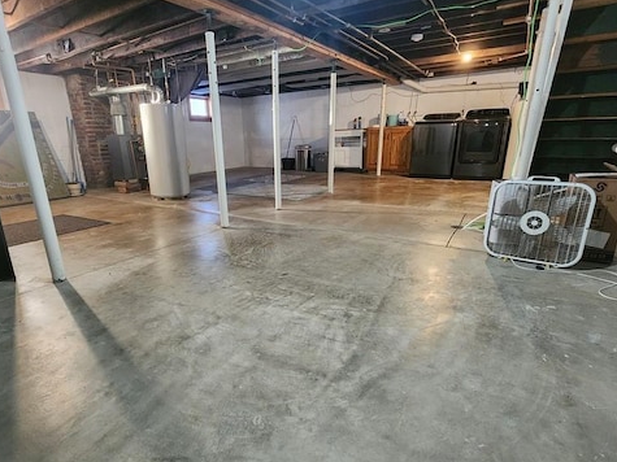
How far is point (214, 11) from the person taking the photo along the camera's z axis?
305cm

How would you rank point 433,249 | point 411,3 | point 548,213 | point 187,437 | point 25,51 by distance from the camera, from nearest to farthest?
point 187,437 → point 548,213 → point 433,249 → point 411,3 → point 25,51

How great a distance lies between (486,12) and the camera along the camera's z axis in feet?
14.1

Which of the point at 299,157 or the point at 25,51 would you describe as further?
the point at 299,157

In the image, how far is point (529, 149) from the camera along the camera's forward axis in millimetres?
2946

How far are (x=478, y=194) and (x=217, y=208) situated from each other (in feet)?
14.5

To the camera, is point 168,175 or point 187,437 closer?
point 187,437

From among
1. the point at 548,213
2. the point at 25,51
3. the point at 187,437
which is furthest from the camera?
the point at 25,51

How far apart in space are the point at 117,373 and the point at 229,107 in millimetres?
10905

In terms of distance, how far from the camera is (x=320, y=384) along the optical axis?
138 centimetres

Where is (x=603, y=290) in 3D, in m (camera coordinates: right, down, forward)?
(1.89, 0.39, 2.34)

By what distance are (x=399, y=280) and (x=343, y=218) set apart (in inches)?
76.9

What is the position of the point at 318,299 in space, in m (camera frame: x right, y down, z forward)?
(0.05, 0.45, 2.15)

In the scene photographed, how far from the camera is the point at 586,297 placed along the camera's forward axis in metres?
2.23

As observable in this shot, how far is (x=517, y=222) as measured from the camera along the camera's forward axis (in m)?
2.71

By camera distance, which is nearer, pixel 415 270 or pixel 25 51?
pixel 415 270

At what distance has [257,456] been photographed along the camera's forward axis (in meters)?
1.04

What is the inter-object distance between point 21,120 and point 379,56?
5696 millimetres

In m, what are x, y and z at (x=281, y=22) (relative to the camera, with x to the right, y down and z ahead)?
(-0.33, -2.30, 3.75)

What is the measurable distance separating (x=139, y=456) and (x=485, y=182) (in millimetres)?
7960

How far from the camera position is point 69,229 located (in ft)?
12.4

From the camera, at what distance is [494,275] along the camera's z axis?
2.56 meters

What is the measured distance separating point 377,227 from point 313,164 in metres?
6.26
